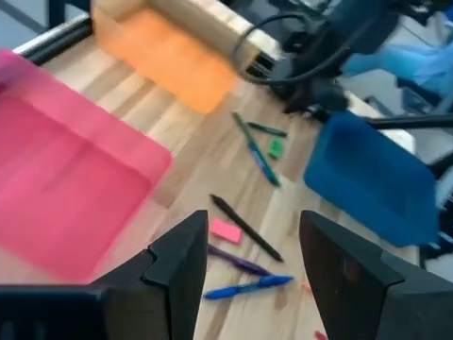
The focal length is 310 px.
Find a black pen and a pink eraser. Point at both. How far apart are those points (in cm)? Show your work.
Black pen: at (217, 199), depth: about 46.3 cm
Pink eraser: at (224, 230), depth: about 43.9 cm
Gap across the image: about 4.4 cm
Depth gap = 46.3 - 43.9 = 2.4 cm
Straight-line distance = sqrt(gap across the image^2 + depth gap^2) = sqrt(4.4^2 + 2.4^2) = 5.0 cm
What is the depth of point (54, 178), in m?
0.382
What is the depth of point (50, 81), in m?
0.384
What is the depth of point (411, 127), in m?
0.617
